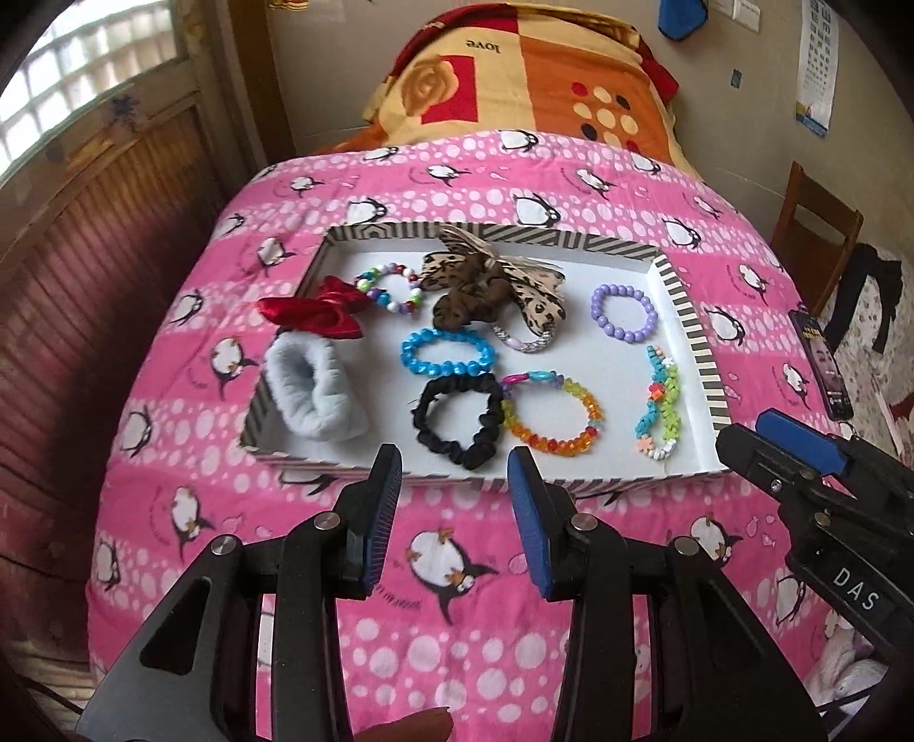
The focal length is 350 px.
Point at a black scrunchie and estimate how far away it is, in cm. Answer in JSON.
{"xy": [480, 452], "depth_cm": 21.3}
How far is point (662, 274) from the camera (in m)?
0.29
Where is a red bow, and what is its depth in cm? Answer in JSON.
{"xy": [325, 315], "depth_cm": 22.7}
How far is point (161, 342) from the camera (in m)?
0.27
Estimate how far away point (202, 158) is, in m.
0.42
